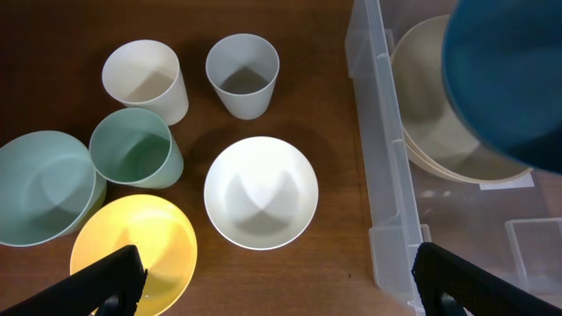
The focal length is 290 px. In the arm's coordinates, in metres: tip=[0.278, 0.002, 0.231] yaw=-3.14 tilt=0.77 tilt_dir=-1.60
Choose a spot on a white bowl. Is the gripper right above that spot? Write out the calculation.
White bowl: pixel (260, 183)
Where the gripper would land: (272, 253)
Gap right in the picture ≈ -0.016 m
Gap up in the picture ≈ 0.082 m
Picture right, in the arm's axes = (cos(yaw), sin(yaw)) = (cos(-3.14), sin(-3.14)) = (-1.000, -0.002)
Picture up, in the arm's axes = (-sin(yaw), cos(yaw)) = (0.002, -1.000)
Move = gap right · picture right + gap up · picture up = -0.016 · (-1.000, -0.002) + 0.082 · (0.002, -1.000) = (0.016, -0.082) m
Target = tip + move = (0.278, 0.002) + (0.016, -0.082) = (0.294, -0.080) m
Length of the move = √(0.016² + (-0.082)²) = 0.084 m
Lined up (within 0.02 m)? 0.084 ≥ 0.02, so no
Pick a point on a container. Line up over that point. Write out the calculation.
Container: pixel (426, 205)
Where the gripper would land: (272, 253)
Gap right in the picture ≈ 0.188 m
Gap up in the picture ≈ 0.058 m
Picture right, in the arm's axes = (cos(yaw), sin(yaw)) = (cos(-3.14), sin(-3.14)) = (-1.000, -0.002)
Picture up, in the arm's axes = (-sin(yaw), cos(yaw)) = (0.002, -1.000)
Move = gap right · picture right + gap up · picture up = 0.188 · (-1.000, -0.002) + 0.058 · (0.002, -1.000) = (-0.188, -0.058) m
Target = tip + move = (0.278, 0.002) + (-0.188, -0.058) = (0.090, -0.056) m
Length of the move = √((-0.188)² + (-0.058)²) = 0.197 m
Already lined up (within 0.02 m)? 0.197 ≥ 0.02, so no
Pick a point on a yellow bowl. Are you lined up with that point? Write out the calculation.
Yellow bowl: pixel (141, 220)
Where the gripper would land: (272, 253)
Gap right in the picture ≈ -0.150 m
Gap up in the picture ≈ 0.033 m
Picture right, in the arm's axes = (cos(yaw), sin(yaw)) = (cos(-3.14), sin(-3.14)) = (-1.000, -0.002)
Picture up, in the arm's axes = (-sin(yaw), cos(yaw)) = (0.002, -1.000)
Move = gap right · picture right + gap up · picture up = -0.150 · (-1.000, -0.002) + 0.033 · (0.002, -1.000) = (0.150, -0.033) m
Target = tip + move = (0.278, 0.002) + (0.150, -0.033) = (0.428, -0.031) m
Length of the move = √(0.150² + (-0.033)²) = 0.154 m
Lined up (within 0.02 m)? 0.154 ≥ 0.02, so no
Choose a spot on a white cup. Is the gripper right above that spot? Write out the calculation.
White cup: pixel (141, 74)
Where the gripper would land: (272, 253)
Gap right in the picture ≈ -0.160 m
Gap up in the picture ≈ 0.199 m
Picture right, in the arm's axes = (cos(yaw), sin(yaw)) = (cos(-3.14), sin(-3.14)) = (-1.000, -0.002)
Picture up, in the arm's axes = (-sin(yaw), cos(yaw)) = (0.002, -1.000)
Move = gap right · picture right + gap up · picture up = -0.160 · (-1.000, -0.002) + 0.199 · (0.002, -1.000) = (0.160, -0.199) m
Target = tip + move = (0.278, 0.002) + (0.160, -0.199) = (0.438, -0.197) m
Length of the move = √(0.160² + (-0.199)²) = 0.255 m
Lined up (within 0.02 m)? 0.255 ≥ 0.02, so no
